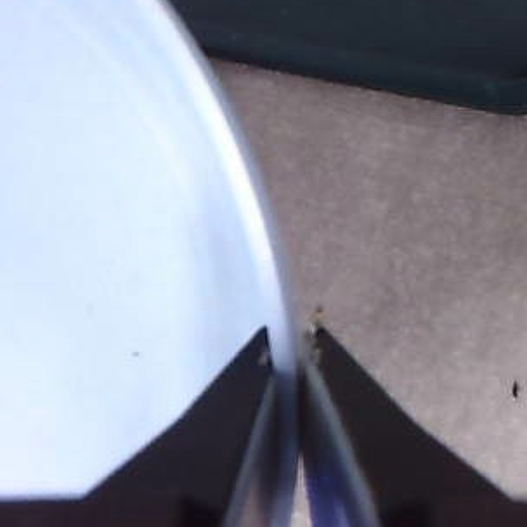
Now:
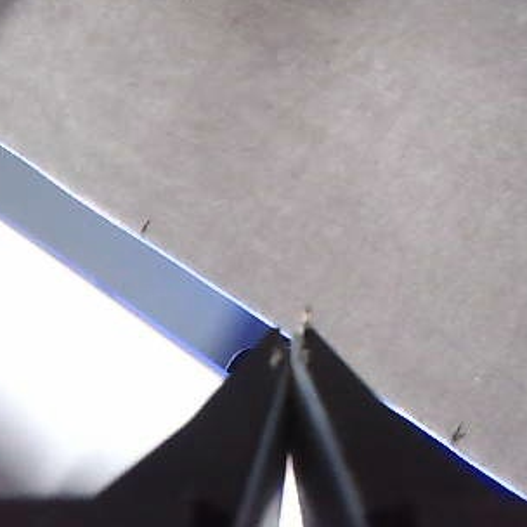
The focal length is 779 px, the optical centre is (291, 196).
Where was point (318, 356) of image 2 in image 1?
on the gripper
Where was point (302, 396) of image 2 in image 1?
on the gripper
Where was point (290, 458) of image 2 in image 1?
on the gripper
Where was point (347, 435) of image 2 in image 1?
on the gripper
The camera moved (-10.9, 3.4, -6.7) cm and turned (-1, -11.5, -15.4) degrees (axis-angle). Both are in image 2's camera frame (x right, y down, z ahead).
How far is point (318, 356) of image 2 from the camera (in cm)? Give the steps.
In image 1: it moves with the camera, so can't triangulate
Estimated depth ≈ 11.6 cm
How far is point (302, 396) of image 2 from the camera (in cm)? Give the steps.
In image 1: it moves with the camera, so can't triangulate
Estimated depth ≈ 10.9 cm
